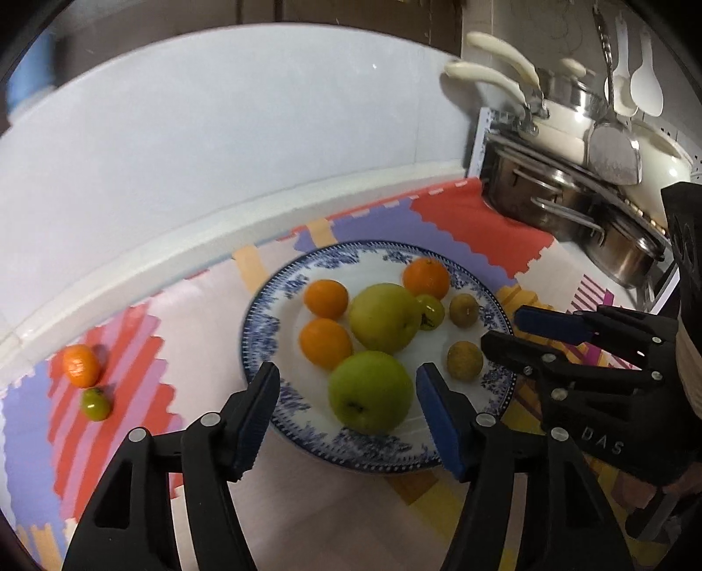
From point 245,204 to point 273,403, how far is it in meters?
0.219

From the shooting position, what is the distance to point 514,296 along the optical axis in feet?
0.809

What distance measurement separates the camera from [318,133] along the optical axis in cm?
24.8

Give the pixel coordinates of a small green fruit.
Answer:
(95, 405)

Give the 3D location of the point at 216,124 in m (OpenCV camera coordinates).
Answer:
(-0.117, -0.155, 0.183)

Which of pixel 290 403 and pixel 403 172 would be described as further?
pixel 403 172

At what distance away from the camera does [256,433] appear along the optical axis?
8.1cm

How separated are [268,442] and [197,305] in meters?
0.147

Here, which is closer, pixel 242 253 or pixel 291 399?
pixel 291 399

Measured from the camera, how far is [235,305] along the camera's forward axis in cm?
23.0

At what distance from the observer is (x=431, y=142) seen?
34.4 centimetres

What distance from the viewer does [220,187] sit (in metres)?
0.226

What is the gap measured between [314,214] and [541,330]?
0.252m

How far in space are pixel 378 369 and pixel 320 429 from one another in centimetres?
5.4

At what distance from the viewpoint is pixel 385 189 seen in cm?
33.4

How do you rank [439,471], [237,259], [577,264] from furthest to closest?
1. [577,264]
2. [237,259]
3. [439,471]

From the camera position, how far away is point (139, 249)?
0.204 meters

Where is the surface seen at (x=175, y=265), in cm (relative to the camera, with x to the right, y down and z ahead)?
(-17.0, -3.3, 22.6)
